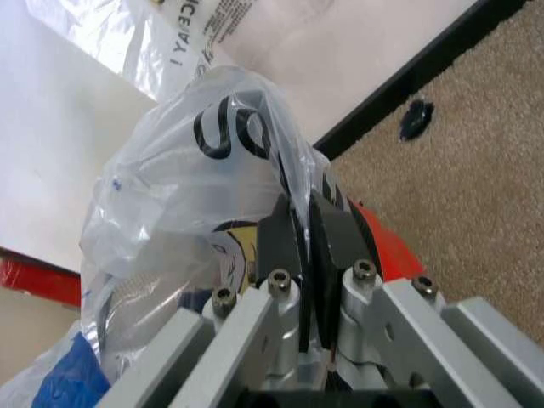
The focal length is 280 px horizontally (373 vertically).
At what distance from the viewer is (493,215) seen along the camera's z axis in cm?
34.0

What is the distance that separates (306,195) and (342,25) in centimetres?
34.0

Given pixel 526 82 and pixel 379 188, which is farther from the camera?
pixel 379 188

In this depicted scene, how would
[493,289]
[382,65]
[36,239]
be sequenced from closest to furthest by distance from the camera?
[493,289] < [382,65] < [36,239]

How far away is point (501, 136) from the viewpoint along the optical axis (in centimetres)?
35.9

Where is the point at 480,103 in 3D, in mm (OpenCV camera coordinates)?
(301, -110, 389)

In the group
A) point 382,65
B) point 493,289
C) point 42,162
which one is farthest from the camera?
point 42,162

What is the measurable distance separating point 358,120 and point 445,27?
160mm

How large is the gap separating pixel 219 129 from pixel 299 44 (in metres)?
0.312

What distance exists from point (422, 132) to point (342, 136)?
0.134 m

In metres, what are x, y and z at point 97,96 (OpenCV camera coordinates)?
(-0.287, -0.137, 0.458)

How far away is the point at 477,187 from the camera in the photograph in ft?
1.186

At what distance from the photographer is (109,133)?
50.8cm

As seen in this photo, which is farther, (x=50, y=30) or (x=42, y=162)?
(x=42, y=162)

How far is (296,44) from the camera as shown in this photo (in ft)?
1.359

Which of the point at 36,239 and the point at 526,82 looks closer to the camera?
the point at 526,82

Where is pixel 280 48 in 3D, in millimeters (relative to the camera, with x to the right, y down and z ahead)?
(17, -178, 417)

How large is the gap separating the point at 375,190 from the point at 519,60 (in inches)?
8.89

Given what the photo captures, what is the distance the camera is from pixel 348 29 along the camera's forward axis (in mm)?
403

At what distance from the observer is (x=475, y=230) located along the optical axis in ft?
1.145

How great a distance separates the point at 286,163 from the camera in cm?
13.5

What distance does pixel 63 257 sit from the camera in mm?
788

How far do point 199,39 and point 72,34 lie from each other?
15.7 cm
